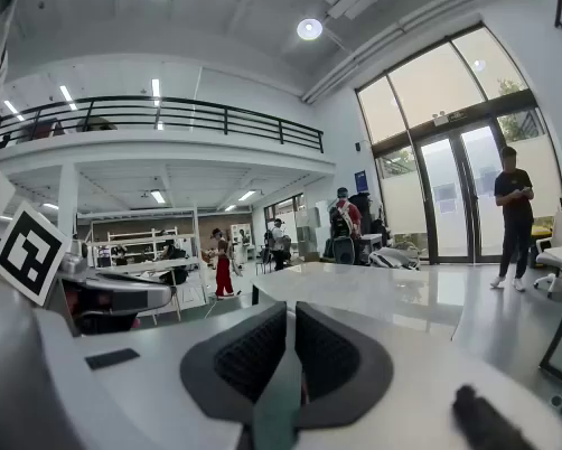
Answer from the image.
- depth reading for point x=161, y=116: 2.48 m
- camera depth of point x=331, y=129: 4.12 m
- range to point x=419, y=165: 2.71 m
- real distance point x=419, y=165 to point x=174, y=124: 4.86 m
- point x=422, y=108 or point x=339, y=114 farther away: point x=339, y=114
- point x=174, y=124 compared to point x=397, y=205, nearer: point x=174, y=124
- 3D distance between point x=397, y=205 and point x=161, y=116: 5.13 m
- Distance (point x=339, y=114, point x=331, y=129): 0.45 m
